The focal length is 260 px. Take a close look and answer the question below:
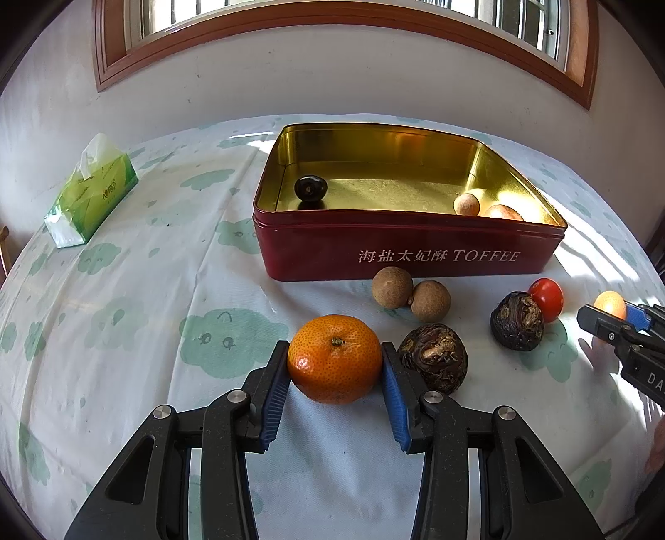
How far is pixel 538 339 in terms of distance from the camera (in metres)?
0.114

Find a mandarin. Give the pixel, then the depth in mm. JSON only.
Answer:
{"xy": [334, 358], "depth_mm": 95}

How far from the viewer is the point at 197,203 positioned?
0.728ft

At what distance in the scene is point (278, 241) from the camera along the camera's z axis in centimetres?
13.6

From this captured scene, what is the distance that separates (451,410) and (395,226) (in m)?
0.095

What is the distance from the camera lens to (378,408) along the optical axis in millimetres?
110

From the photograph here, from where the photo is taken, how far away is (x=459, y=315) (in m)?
0.145

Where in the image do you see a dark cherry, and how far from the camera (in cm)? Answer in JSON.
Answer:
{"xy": [310, 187], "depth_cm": 20.2}

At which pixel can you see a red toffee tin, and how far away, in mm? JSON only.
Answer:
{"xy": [409, 253], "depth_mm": 146}

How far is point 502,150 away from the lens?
1.256 feet

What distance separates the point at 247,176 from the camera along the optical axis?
0.254 m

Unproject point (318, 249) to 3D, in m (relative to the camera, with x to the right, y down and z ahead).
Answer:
(-0.008, -0.018, 0.141)

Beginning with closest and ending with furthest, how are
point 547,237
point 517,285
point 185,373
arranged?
1. point 185,373
2. point 547,237
3. point 517,285

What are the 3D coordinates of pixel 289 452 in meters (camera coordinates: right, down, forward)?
(-0.020, 0.078, 0.096)

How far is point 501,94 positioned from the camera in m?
0.432

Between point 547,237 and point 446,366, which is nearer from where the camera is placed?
point 446,366

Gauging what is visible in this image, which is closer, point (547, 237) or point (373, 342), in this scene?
point (373, 342)

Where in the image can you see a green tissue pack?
(89, 189)

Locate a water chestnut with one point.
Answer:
(434,357)

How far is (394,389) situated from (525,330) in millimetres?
93

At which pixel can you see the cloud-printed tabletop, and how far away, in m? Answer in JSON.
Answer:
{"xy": [136, 291], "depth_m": 0.151}

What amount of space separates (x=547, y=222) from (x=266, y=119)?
1.555 ft

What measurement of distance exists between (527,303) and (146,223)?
1.068 ft
